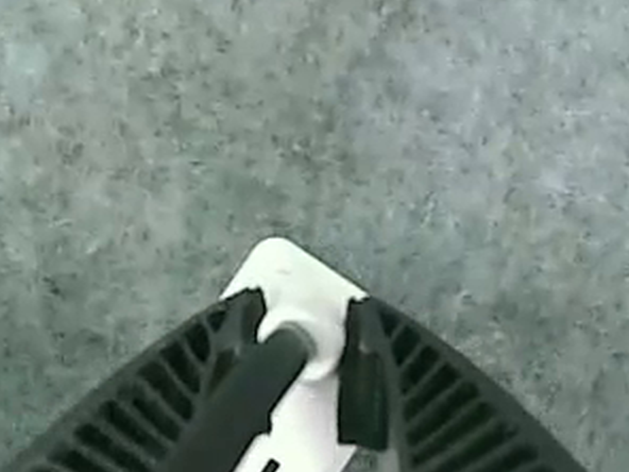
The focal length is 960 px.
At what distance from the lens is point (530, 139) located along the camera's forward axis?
0.544 feet

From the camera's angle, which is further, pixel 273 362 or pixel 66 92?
pixel 66 92

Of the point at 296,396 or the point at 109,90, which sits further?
the point at 109,90

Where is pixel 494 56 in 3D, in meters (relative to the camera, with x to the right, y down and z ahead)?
(0.032, -0.032, 0.168)

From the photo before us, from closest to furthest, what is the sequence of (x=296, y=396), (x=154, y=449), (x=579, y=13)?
(x=154, y=449) < (x=296, y=396) < (x=579, y=13)

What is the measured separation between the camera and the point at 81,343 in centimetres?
17.1

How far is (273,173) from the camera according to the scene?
0.170 m

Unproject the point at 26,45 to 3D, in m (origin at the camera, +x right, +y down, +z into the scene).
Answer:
(-0.053, -0.035, 0.176)

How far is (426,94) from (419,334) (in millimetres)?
58

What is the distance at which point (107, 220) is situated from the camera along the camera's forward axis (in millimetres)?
172

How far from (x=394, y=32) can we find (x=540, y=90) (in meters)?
0.028

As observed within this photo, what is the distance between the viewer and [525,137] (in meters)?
0.166

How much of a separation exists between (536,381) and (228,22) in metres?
0.083

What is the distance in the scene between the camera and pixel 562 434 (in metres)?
0.162

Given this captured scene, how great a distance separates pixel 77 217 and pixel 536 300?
0.267ft

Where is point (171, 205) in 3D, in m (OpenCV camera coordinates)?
(-0.025, -0.005, 0.171)

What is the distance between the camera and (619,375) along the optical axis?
16.2 cm

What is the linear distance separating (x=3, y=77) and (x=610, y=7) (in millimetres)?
110

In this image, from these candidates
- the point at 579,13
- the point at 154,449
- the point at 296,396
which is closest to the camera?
the point at 154,449

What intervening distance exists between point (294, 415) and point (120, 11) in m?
0.080

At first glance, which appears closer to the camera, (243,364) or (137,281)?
(243,364)

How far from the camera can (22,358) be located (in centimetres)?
17.1

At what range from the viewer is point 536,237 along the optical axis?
16.4cm
